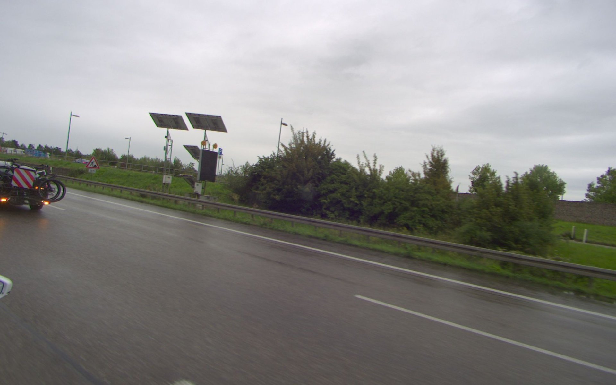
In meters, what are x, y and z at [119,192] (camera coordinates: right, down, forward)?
(-14.23, -0.58, 23.73)

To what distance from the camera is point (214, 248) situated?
813cm

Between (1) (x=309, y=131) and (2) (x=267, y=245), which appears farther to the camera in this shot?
(1) (x=309, y=131)

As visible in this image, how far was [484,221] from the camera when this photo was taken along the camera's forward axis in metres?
13.3

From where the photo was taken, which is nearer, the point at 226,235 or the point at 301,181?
the point at 226,235

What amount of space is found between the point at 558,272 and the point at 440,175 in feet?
30.2

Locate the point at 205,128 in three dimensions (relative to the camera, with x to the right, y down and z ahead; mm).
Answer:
(-7450, -5059, 22766)

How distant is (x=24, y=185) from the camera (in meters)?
8.54

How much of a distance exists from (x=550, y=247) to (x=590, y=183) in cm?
5140

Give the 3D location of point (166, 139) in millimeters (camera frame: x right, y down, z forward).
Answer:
(-11128, -4666, 24734)

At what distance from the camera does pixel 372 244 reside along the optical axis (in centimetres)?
1282

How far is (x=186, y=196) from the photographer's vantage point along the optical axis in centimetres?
2273

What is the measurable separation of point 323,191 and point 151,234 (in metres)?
11.8

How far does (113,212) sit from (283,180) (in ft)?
31.3

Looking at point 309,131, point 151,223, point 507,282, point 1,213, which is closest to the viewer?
point 1,213

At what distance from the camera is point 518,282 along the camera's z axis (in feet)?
34.1

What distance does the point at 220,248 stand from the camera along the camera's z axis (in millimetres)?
8200

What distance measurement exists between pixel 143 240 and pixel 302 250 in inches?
173

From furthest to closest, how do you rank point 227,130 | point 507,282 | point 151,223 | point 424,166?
point 227,130, point 424,166, point 151,223, point 507,282

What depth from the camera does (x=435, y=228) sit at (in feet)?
53.1

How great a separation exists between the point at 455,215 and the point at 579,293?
8.29 m

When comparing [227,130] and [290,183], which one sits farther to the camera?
[227,130]

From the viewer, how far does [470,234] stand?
44.3ft
